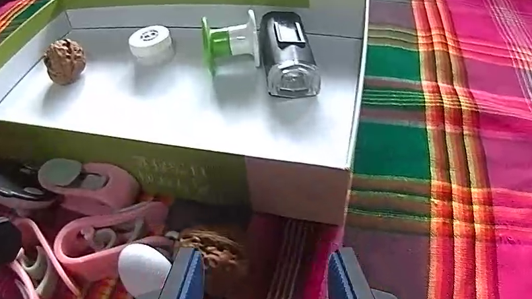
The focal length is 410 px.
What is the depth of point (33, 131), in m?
0.171
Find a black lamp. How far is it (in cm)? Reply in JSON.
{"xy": [288, 53], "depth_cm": 21.1}
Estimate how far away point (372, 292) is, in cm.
9.5
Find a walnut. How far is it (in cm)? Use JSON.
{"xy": [64, 61], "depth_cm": 23.3}
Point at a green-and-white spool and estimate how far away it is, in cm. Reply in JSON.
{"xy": [228, 41], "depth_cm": 22.5}
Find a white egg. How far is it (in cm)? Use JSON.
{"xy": [144, 268], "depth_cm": 13.5}
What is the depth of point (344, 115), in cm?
20.6
